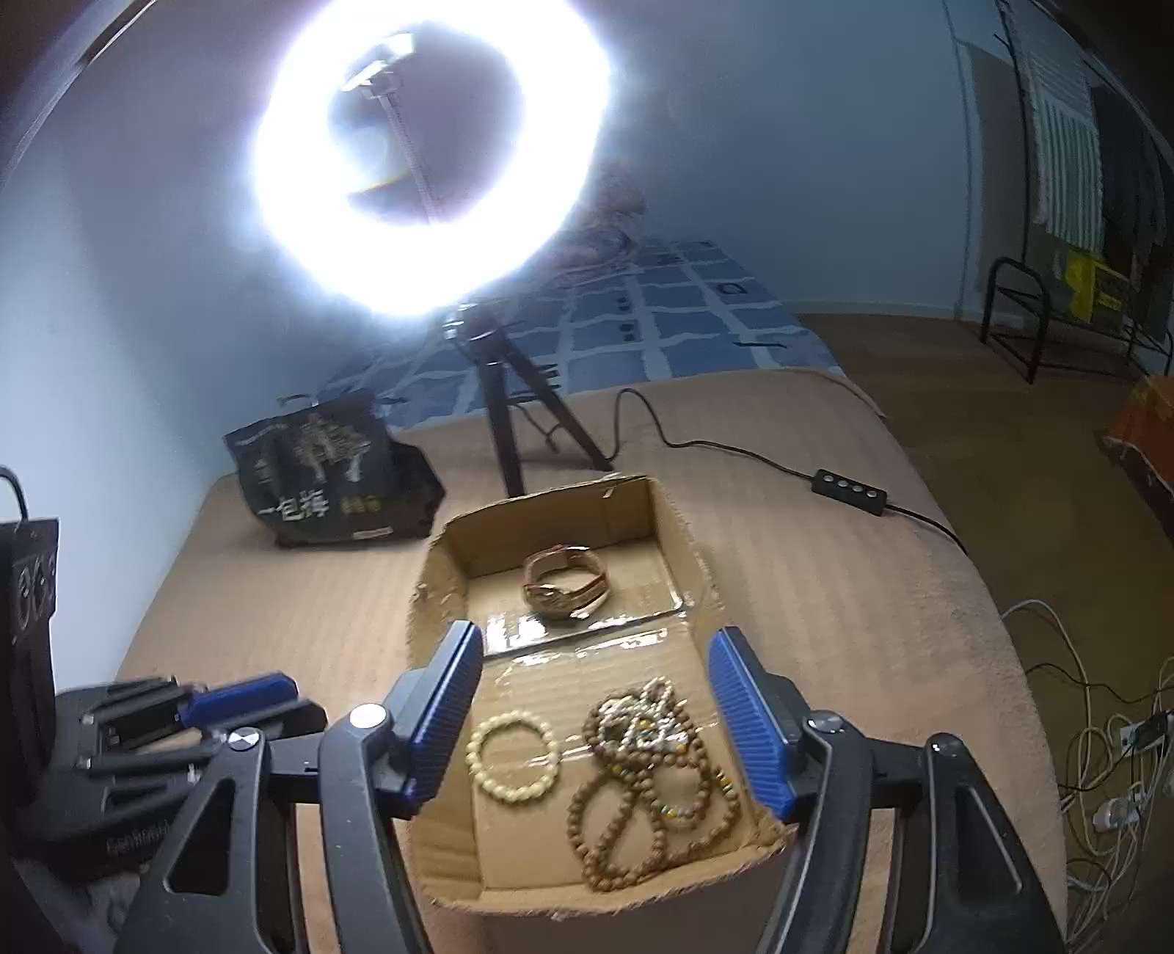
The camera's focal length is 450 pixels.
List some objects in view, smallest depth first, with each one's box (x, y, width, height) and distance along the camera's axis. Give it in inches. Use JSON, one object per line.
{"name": "cardboard box", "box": [408, 476, 378, 438], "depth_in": 7.6}
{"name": "pale yellow bead bracelet", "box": [466, 710, 95, 94], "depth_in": 8.7}
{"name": "brown bead necklace", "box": [567, 677, 175, 215], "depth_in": 9.2}
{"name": "black inline remote control", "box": [811, 468, 76, 48], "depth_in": 13.0}
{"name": "black plastic bag", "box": [225, 390, 220, 155], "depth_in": 15.3}

